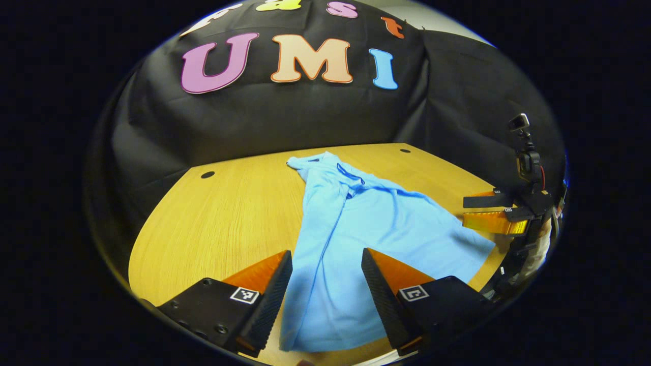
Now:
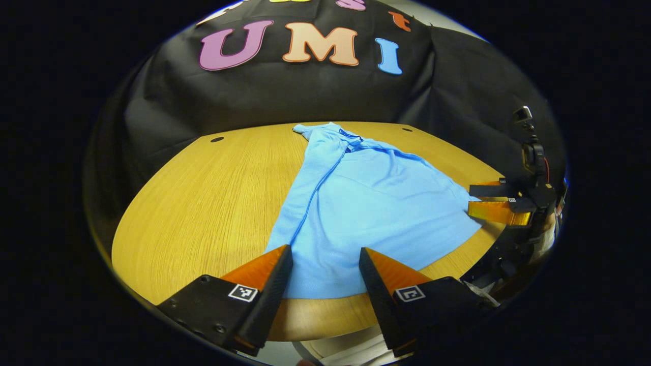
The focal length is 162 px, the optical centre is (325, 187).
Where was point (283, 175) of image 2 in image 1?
[282, 233]
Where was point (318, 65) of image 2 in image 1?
[309, 85]
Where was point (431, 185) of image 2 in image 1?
[436, 232]
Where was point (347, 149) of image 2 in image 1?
[348, 195]
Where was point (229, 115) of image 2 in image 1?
[217, 144]
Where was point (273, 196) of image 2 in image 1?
hidden
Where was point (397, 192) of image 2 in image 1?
[403, 248]
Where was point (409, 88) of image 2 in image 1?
[405, 103]
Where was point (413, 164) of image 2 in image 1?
[417, 204]
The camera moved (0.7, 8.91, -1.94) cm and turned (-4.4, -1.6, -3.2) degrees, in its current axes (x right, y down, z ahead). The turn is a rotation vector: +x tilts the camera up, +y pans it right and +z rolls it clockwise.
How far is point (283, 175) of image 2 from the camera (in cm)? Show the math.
Same point in image 1: (282, 233)
Lens distortion: too large to triangulate
Estimated depth ≈ 28.3 cm
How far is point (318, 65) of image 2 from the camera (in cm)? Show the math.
Same point in image 1: (309, 85)
Lens distortion: too large to triangulate
Estimated depth ≈ 48.4 cm
